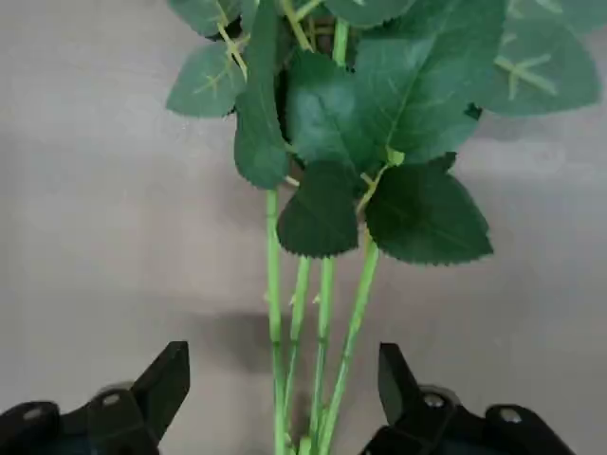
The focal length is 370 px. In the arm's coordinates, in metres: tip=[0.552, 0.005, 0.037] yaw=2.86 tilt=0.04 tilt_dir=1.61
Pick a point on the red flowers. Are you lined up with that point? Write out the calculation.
Red flowers: at (322, 314)
Spot straight below the gripper: (289, 319)
Gap right in the picture ≈ 0.017 m
Gap up in the picture ≈ 0.005 m
Picture right, in the arm's axes = (cos(yaw), sin(yaw)) = (cos(2.86), sin(2.86)) = (-0.961, 0.278)
Picture up, in the arm's axes = (-sin(yaw), cos(yaw)) = (-0.278, -0.961)
Move = gap right · picture right + gap up · picture up = 0.017 · (-0.961, 0.278) + 0.005 · (-0.278, -0.961) = (-0.018, 0.000) m
Target = tip + move = (0.552, 0.005) + (-0.018, 0.000) = (0.534, 0.005) m
Length of the move = √((-0.018)² + 0.000²) = 0.018 m
Lined up (within 0.02 m)? 0.018 < 0.02, so yes
